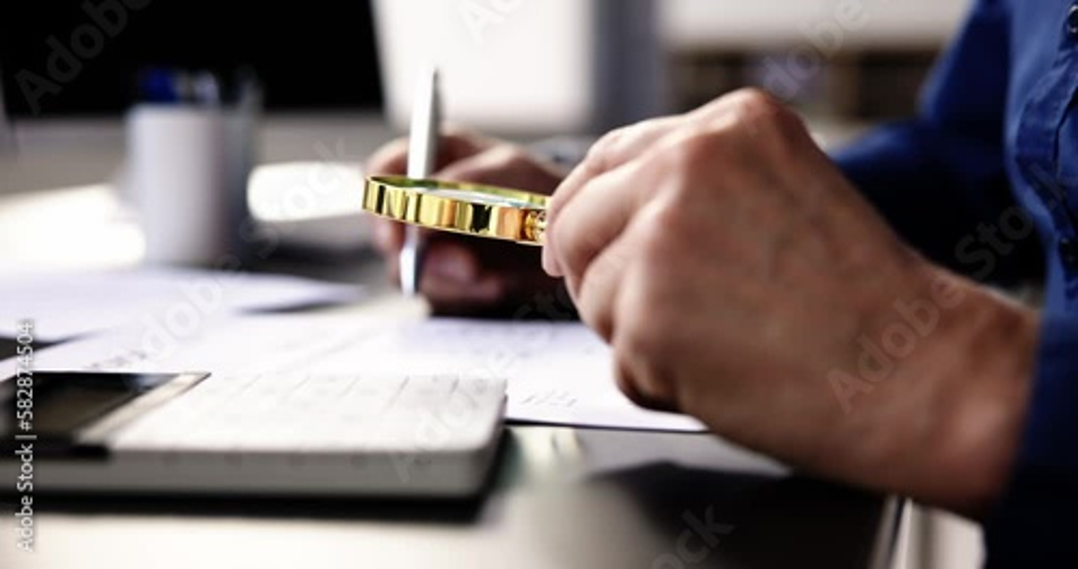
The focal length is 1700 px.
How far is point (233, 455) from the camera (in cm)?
57.1
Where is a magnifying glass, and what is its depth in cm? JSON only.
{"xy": [460, 207], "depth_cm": 64.9}
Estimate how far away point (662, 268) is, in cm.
57.7
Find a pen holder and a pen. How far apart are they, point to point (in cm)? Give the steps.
Pen holder: at (190, 182), depth ≈ 103.2 cm
Pen: at (421, 169), depth ≈ 84.3 cm
Gap in the image plane ≈ 15.3 cm
Depth gap = 103.2 - 84.3 = 18.9 cm
Distance = √(gap in the image plane² + depth gap²) = √(15.3² + 18.9²) = 24.3 cm
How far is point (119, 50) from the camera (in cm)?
133.4
